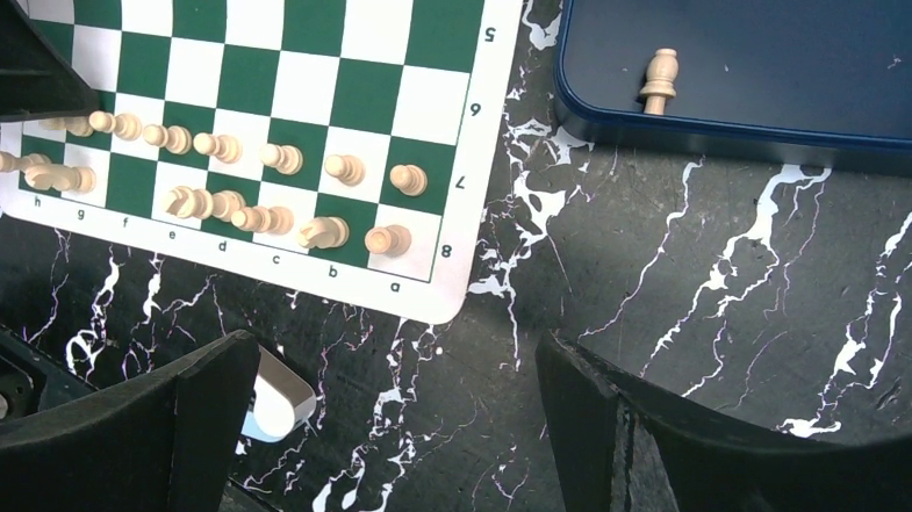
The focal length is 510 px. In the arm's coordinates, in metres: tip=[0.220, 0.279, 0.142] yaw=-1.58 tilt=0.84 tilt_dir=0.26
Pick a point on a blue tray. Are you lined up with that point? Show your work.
Blue tray: pixel (794, 81)
Going straight down, the gripper lands at: (471, 299)
Gap right in the picture ≈ 0.146 m
Gap up in the picture ≈ 0.100 m
Picture right, in the arm's axes = (cos(yaw), sin(yaw)) = (cos(-1.58), sin(-1.58)) = (-0.009, -1.000)
Picture up, in the arm's axes = (-sin(yaw), cos(yaw)) = (1.000, -0.009)
Move = gap right * picture right + gap up * picture up = 0.146 * (-0.009, -1.000) + 0.100 * (1.000, -0.009) = (0.099, -0.147) m
Target = tip + move = (0.220, 0.279) + (0.099, -0.147) = (0.319, 0.132) m
Distance to move = sqrt(0.099^2 + (-0.147)^2) = 0.177 m
Lined up (within 0.02 m)? 0.177 >= 0.02, so no
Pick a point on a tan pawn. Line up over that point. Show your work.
Tan pawn: pixel (656, 92)
Going straight down, the gripper lands at: (471, 299)
Gap right in the picture ≈ 0.088 m
Gap up in the picture ≈ 0.096 m
Picture right, in the arm's axes = (cos(yaw), sin(yaw)) = (cos(-1.58), sin(-1.58)) = (-0.009, -1.000)
Picture up, in the arm's axes = (-sin(yaw), cos(yaw)) = (1.000, -0.009)
Move = gap right * picture right + gap up * picture up = 0.088 * (-0.009, -1.000) + 0.096 * (1.000, -0.009) = (0.095, -0.089) m
Target = tip + move = (0.220, 0.279) + (0.095, -0.089) = (0.315, 0.190) m
Distance to move = sqrt(0.095^2 + (-0.089)^2) = 0.130 m
Lined up before the move (within 0.02 m)? 0.130 >= 0.02, so no
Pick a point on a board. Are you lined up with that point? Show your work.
Board: pixel (370, 80)
Going straight down, the gripper lands at: (471, 299)
Gap right in the picture ≈ -0.053 m
Gap up in the picture ≈ 0.118 m
Picture right, in the arm's axes = (cos(yaw), sin(yaw)) = (cos(-1.58), sin(-1.58)) = (-0.009, -1.000)
Picture up, in the arm's axes = (-sin(yaw), cos(yaw)) = (1.000, -0.009)
Move = gap right * picture right + gap up * picture up = -0.053 * (-0.009, -1.000) + 0.118 * (1.000, -0.009) = (0.118, 0.052) m
Target = tip + move = (0.220, 0.279) + (0.118, 0.052) = (0.338, 0.331) m
Distance to move = sqrt(0.118^2 + 0.052^2) = 0.129 m
Lined up (within 0.02 m)? 0.129 >= 0.02, so no
